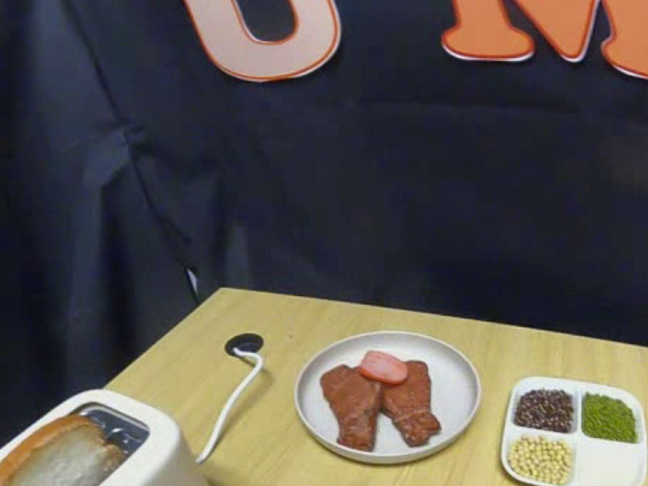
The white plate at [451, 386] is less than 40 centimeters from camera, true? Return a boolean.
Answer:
False
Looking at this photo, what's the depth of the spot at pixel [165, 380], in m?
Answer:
0.576 meters
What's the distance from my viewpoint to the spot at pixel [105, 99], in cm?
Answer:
89.8 centimeters
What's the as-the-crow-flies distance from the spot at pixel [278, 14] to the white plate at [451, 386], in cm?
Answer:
68.0 centimeters
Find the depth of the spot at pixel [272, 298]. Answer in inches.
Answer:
30.6 inches
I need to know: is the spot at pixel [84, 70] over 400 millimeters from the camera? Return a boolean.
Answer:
True
